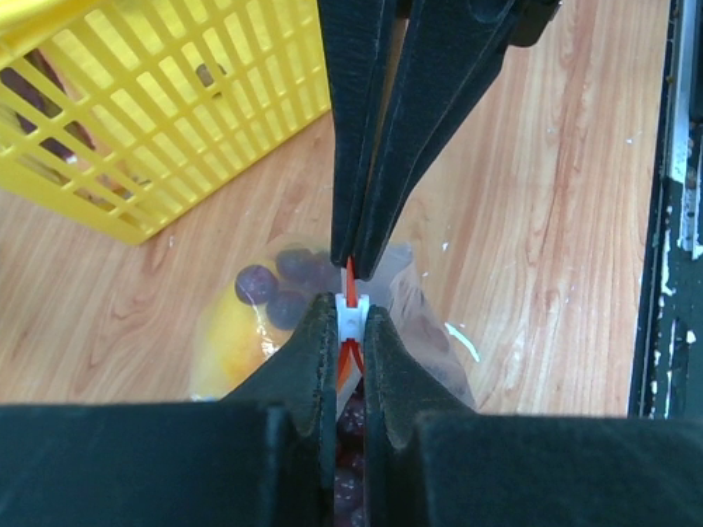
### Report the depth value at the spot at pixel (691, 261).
37.5 cm.

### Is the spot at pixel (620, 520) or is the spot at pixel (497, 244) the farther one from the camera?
The spot at pixel (497, 244).

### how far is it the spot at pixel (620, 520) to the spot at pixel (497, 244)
38.3 cm.

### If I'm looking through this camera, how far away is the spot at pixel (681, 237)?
38.2 cm.

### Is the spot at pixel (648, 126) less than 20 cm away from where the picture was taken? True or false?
False.

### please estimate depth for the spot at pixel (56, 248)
45.7 cm.

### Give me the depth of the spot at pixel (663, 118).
41.6 cm.

